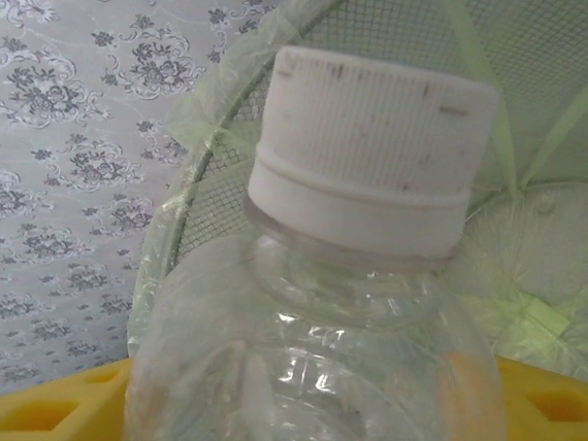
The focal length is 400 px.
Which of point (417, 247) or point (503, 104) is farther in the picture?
point (503, 104)

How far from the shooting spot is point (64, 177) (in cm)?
36.5

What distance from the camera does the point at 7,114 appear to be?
30.0cm

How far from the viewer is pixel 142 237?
47.7 cm

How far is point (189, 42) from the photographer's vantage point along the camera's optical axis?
321 millimetres

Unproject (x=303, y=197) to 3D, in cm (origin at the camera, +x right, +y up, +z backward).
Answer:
(0.2, 0.4, -6.9)

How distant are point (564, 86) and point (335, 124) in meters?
0.17

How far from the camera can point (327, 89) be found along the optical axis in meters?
0.06

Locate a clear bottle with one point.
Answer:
[344, 281]

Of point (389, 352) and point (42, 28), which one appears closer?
point (389, 352)

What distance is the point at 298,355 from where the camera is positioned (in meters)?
0.07

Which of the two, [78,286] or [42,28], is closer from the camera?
[42,28]

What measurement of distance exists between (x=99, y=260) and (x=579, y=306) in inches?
18.91

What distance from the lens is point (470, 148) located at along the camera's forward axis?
66 millimetres

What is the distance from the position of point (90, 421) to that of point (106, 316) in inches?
22.40

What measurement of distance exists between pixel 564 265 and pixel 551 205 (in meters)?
0.05

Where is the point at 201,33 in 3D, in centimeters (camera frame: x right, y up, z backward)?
(-7.4, 15.0, -32.0)

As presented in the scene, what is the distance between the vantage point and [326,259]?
0.07m
